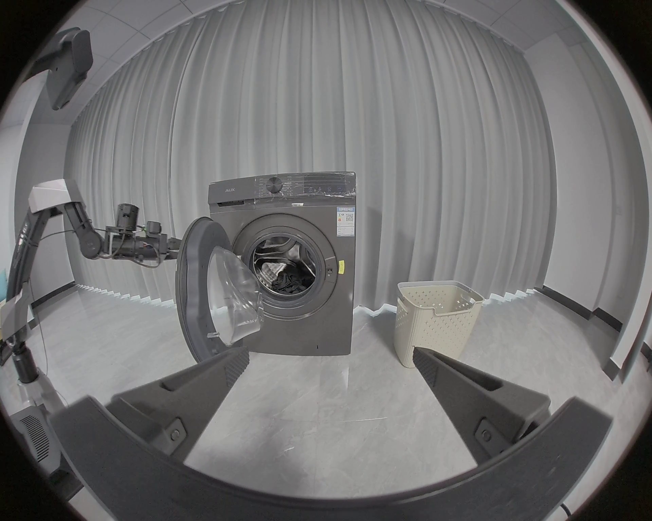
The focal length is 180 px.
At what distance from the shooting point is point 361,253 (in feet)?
3.721

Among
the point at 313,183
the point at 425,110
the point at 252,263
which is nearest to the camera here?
the point at 313,183

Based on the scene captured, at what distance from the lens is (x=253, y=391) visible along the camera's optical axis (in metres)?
0.609

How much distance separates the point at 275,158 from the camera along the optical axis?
98.4 centimetres

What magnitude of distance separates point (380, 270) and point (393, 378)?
665 mm

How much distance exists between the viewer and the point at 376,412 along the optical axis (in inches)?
20.51

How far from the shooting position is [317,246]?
0.680 metres

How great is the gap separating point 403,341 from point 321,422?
0.491 m

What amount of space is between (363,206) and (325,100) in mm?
719

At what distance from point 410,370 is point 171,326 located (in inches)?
59.94

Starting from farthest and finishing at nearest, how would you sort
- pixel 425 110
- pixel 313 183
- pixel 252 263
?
pixel 425 110
pixel 252 263
pixel 313 183

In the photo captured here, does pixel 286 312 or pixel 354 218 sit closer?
pixel 354 218

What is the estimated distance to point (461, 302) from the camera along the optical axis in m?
0.776

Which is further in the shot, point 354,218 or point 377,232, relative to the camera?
point 377,232

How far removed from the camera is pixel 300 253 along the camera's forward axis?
969 mm

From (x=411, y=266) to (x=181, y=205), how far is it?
1664 mm

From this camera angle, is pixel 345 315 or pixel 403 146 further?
pixel 403 146

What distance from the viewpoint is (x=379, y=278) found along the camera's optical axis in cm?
115.9

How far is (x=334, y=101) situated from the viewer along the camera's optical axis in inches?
33.77

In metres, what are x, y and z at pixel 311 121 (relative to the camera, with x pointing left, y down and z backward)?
(0.090, -0.842, -0.903)

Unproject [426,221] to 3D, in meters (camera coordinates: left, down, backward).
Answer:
(-0.650, -0.252, -1.048)

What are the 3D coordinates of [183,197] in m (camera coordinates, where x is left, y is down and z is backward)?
(1.015, -0.448, -1.002)

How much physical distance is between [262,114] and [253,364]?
1.463m
